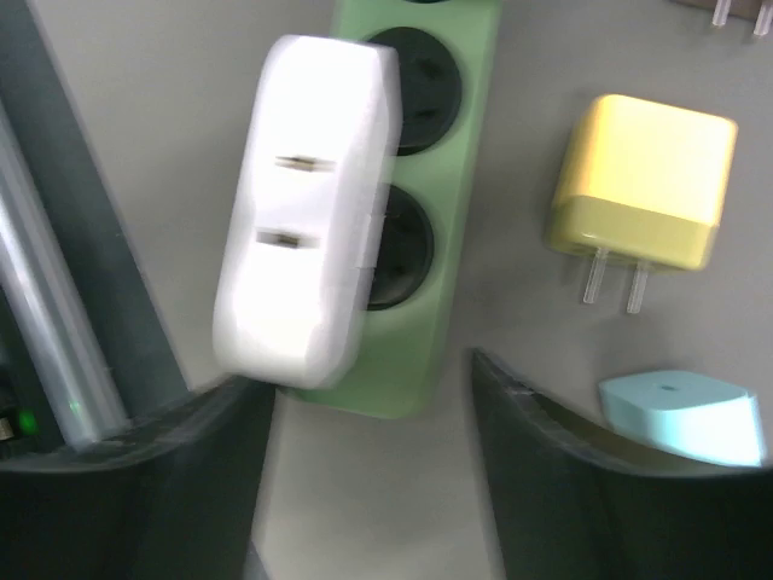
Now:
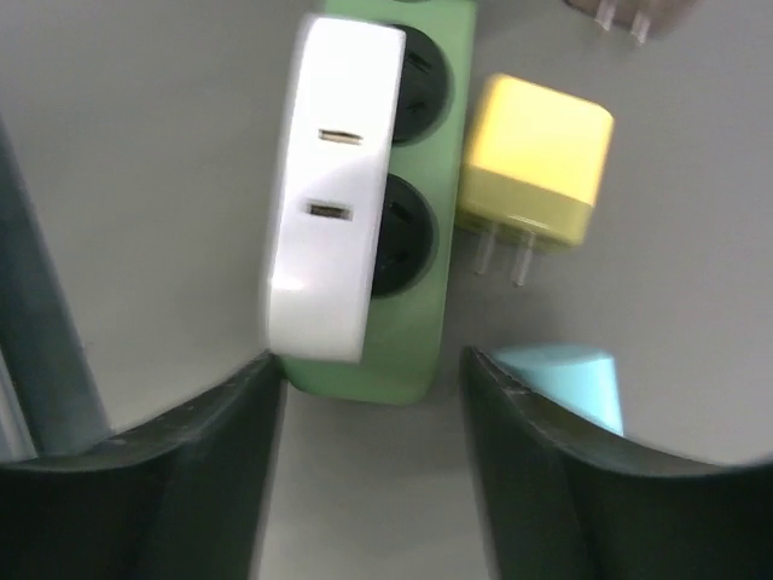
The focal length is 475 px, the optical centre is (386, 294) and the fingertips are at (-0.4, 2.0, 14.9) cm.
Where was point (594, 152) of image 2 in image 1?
[716, 169]
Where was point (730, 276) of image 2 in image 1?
out of view
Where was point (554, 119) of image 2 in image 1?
[669, 136]
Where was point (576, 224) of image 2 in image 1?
[696, 247]
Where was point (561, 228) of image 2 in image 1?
[679, 254]
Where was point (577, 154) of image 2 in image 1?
[696, 172]
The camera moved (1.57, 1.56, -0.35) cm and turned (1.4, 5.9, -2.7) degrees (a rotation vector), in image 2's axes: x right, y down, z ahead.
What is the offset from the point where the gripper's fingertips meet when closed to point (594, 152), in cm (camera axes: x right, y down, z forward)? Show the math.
In image 1: (716, 169)
Lens distortion: small
Corrected for the turn = (716, 169) rotated by (-1.4, -5.9, 2.7) degrees = (651, 202)
Disparity in x = 651 - 594 = 57 px
Pixels from centre = 651 - 386 = 265 px
Depth = (focal length × move right - pixels from centre × move ahead) / disparity = (475 × 1.57 - 265 × (-0.35)) / 57 = (745.75 - (-92.75)) / 57 = 838.5 / 57 = 14.7 cm
Right of the camera = (x - centre x) × depth / focal length = (594 - 386) × 14.7 / 475 = 6.4 cm
Down from the camera = (y - centre y) × depth / focal length = (152 - 294) × 14.7 / 475 = -4.4 cm
Offset = (right, down, depth) - fingertips = (6.4, -4.4, 14.7) - (-0.4, 2.0, 14.9) = (6.8, -6.4, -0.2) cm
Between the fingers? no
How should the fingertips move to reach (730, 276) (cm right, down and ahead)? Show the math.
In image 1: out of view, so can't triangulate
Depth ≈ 17.0 cm
Right of the camera ≈ 12.5 cm
Down from the camera ≈ -0.7 cm
Offset = (right, down, depth) - fingertips = (12.5, -0.7, 17.0) - (-0.4, 2.0, 14.9) = (12.9, -2.7, 2.1) cm
Between the fingers? no
